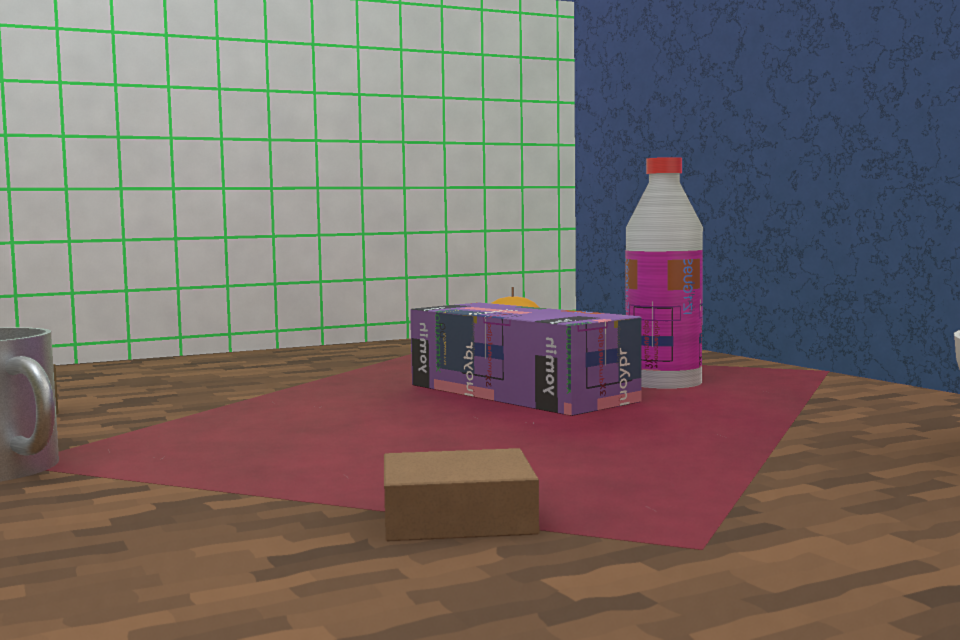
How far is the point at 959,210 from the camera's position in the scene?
3.791 m

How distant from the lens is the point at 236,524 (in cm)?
50.9

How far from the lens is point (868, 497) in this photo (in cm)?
53.8

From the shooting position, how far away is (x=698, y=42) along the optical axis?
4713 millimetres

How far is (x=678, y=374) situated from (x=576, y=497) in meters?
0.352

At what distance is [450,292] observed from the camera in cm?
127.7

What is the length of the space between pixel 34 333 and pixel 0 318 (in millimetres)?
441

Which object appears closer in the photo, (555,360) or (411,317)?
(555,360)

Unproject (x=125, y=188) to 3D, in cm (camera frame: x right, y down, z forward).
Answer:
(-37.8, -14.0, 109.3)

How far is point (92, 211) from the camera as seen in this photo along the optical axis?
1080mm

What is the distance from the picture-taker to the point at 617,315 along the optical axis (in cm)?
81.5

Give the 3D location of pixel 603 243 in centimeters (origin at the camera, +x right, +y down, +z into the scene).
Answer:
(64.0, -39.7, 531.3)

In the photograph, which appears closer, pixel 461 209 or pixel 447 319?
pixel 447 319

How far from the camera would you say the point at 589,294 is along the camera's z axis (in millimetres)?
5427

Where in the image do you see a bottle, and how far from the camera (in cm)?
(666, 279), 86.5 cm

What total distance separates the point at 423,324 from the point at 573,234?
0.505m

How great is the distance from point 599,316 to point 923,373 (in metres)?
3.541
